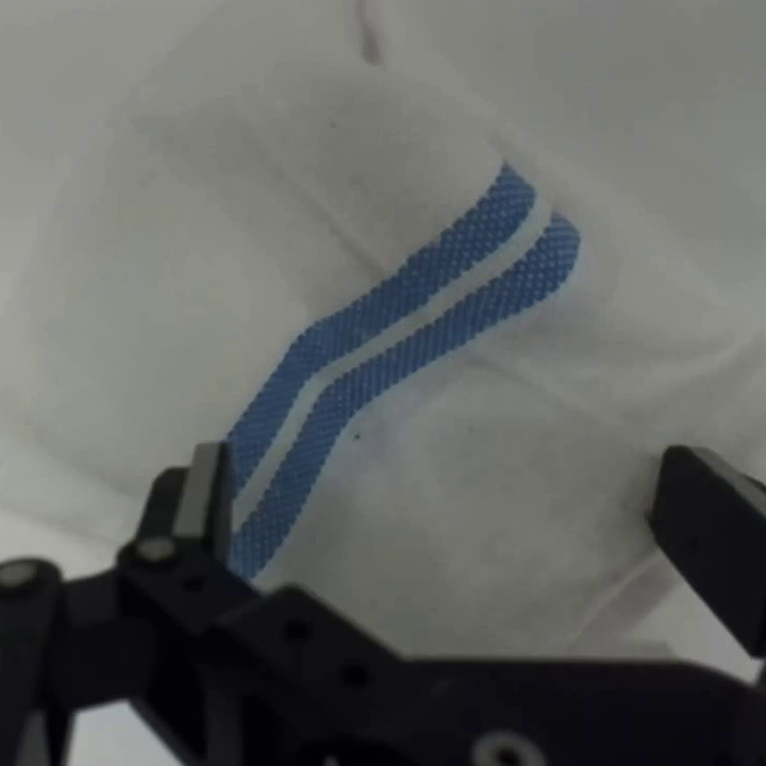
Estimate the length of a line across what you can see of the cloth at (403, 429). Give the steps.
Physical size ≈ 17.6 cm
Edges: (69, 175), (643, 612)
Apparent size = sqrt((643 - 69)^2 + (612 - 175)^2) = 721 px
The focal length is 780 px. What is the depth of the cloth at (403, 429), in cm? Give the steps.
Distance = focal length * physical size / apparent size = 780 * 17.6 / 721 = 19.0 cm
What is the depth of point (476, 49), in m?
0.169
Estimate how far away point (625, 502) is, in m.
0.179
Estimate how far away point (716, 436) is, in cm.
17.6
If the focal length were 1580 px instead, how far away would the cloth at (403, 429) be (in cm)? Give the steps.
Distance = focal length * physical size / apparent size = 1580 * 17.6 / 721 = 38.6 cm
